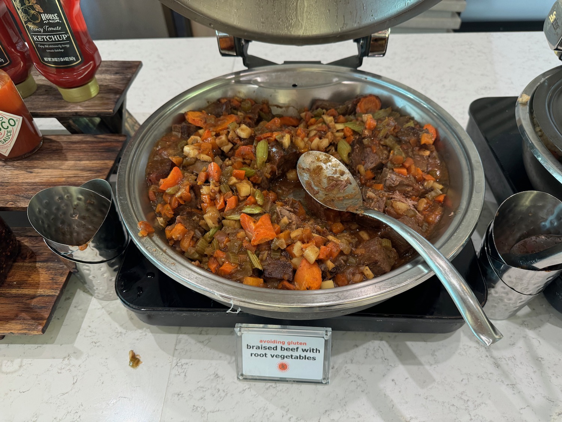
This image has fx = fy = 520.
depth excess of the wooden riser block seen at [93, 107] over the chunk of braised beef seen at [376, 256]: 140 mm
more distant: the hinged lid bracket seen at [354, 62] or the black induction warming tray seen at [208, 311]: the hinged lid bracket
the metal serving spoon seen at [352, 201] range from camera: 567 mm
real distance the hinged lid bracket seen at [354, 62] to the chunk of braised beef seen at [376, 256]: 285 mm
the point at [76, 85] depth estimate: 642 mm
